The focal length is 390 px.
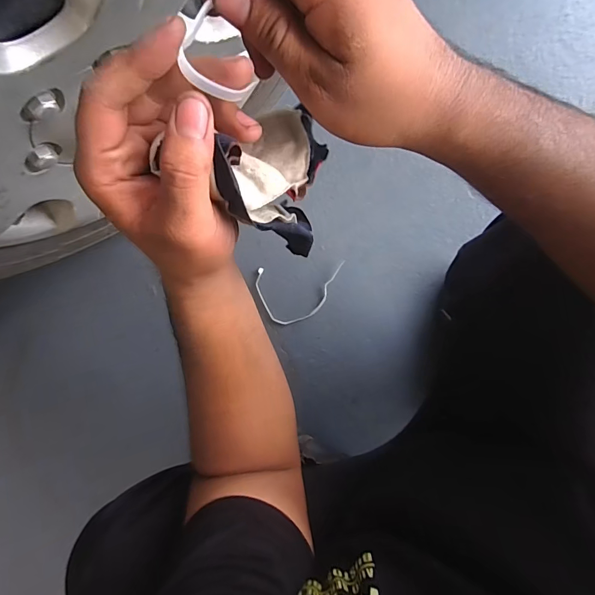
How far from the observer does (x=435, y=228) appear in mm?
700

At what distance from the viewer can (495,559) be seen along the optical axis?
22.0cm

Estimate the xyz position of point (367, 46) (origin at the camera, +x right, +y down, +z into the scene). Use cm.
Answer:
(3.0, -10.7, 16.6)

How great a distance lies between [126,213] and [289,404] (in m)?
0.239

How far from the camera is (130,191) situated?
0.628ft

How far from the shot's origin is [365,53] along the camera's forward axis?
16.7 cm

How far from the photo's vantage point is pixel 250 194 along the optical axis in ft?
0.656

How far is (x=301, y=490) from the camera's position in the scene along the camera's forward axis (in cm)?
37.3

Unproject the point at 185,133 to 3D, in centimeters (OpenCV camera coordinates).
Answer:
(-4.8, -7.1, 16.8)

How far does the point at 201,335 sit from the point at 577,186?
23.7 cm

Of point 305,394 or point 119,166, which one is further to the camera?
point 305,394

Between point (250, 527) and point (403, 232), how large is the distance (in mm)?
559

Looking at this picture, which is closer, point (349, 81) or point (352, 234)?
point (349, 81)

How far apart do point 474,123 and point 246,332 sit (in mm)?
194

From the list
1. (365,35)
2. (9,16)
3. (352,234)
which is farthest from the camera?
(352,234)

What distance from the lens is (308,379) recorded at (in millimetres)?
725

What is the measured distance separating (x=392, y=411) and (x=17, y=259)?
649mm

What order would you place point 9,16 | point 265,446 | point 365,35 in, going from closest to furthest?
1. point 365,35
2. point 9,16
3. point 265,446

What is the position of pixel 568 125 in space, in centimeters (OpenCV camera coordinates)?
(13.9, -8.8, 19.9)

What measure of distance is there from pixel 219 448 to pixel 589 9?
0.848 meters

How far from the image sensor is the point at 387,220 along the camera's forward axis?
702mm

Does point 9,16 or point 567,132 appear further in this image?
point 9,16

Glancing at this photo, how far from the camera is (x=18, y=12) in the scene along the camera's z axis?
251 mm
